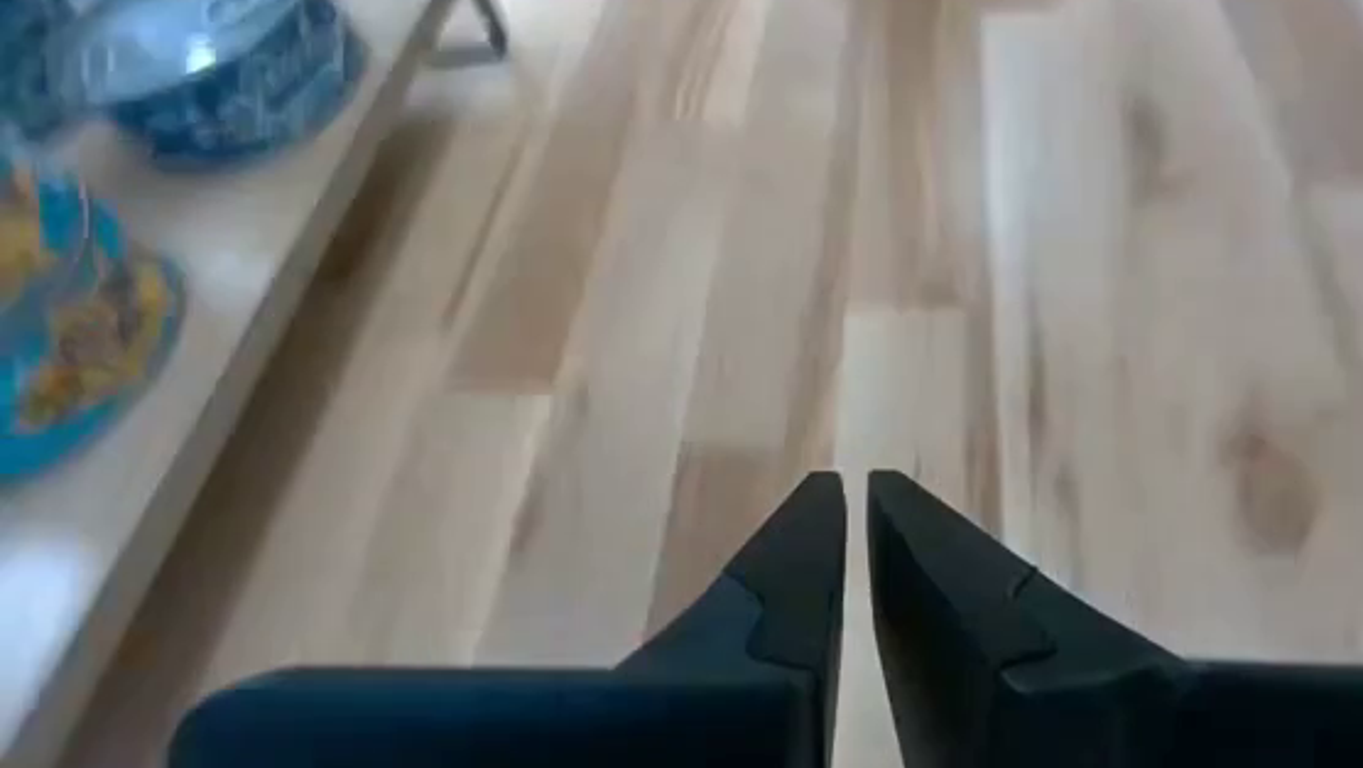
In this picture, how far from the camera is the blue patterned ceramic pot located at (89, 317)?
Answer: About 194 millimetres
